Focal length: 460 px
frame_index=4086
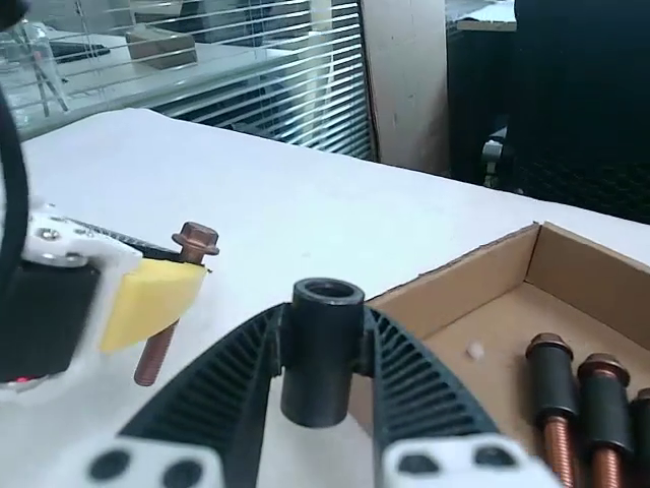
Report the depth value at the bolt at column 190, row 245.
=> Looking through the camera, the bolt at column 190, row 245 is about 20.0 centimeters away.
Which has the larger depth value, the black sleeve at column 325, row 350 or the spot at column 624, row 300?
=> Between the black sleeve at column 325, row 350 and the spot at column 624, row 300, the more distant from the lens is the spot at column 624, row 300.
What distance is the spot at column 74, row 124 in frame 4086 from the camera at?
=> In camera coordinates, the spot at column 74, row 124 in frame 4086 has a depth of 66.8 centimeters.
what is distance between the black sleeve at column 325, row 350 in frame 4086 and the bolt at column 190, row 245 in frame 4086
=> The direct distance between the black sleeve at column 325, row 350 in frame 4086 and the bolt at column 190, row 245 in frame 4086 works out to 10.4 centimeters.
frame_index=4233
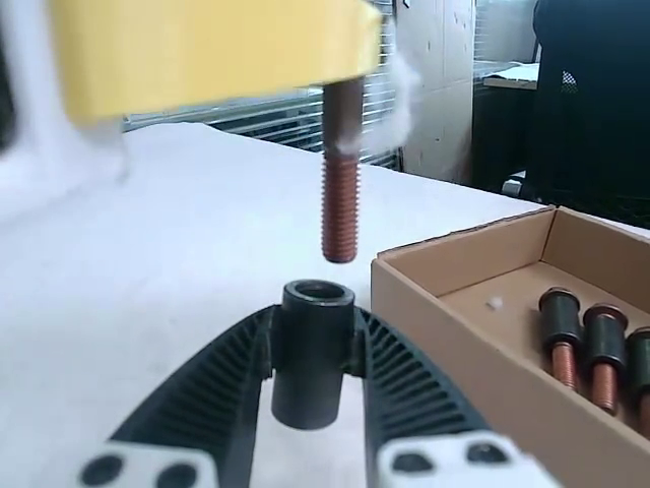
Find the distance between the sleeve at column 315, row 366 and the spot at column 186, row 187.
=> The 3D distance between the sleeve at column 315, row 366 and the spot at column 186, row 187 comes to 43.0 centimeters.
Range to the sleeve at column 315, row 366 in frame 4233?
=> Seen from the camera, the sleeve at column 315, row 366 in frame 4233 lies at a depth of 12.1 centimeters.
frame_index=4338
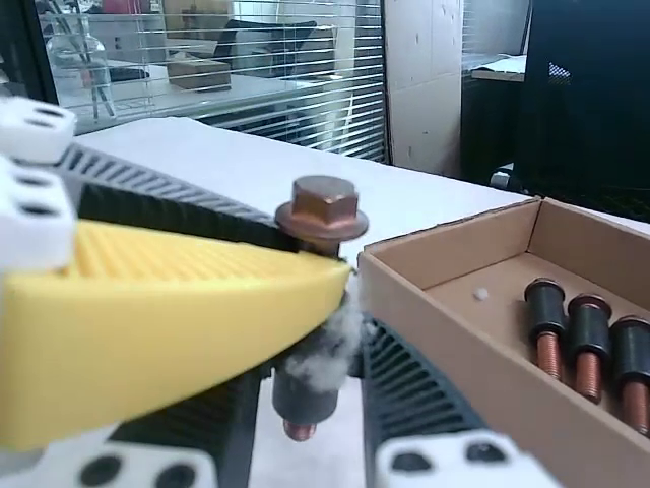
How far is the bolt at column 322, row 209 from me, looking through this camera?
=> The image puts the bolt at column 322, row 209 at a depth of 11.5 centimeters.
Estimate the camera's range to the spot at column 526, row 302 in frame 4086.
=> The camera is separated from the spot at column 526, row 302 in frame 4086 by 25.9 centimeters.
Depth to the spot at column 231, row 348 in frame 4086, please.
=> Along the camera's viewing axis, the spot at column 231, row 348 in frame 4086 is 10.8 centimeters out.
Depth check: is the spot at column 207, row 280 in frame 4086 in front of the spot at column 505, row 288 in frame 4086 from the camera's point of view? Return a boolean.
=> False
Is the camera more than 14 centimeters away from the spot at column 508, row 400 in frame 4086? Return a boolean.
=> True
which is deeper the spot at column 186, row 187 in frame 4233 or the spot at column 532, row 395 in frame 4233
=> When the spot at column 186, row 187 in frame 4233 and the spot at column 532, row 395 in frame 4233 are compared by camera distance, the farther is the spot at column 186, row 187 in frame 4233.
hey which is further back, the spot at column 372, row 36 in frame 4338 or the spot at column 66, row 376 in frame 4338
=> Measured from the camera, the farther of the spot at column 372, row 36 in frame 4338 and the spot at column 66, row 376 in frame 4338 is the spot at column 372, row 36 in frame 4338.
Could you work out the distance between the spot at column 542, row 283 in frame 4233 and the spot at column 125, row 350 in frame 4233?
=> The segment joining the spot at column 542, row 283 in frame 4233 and the spot at column 125, row 350 in frame 4233 has a length of 26.2 centimeters.
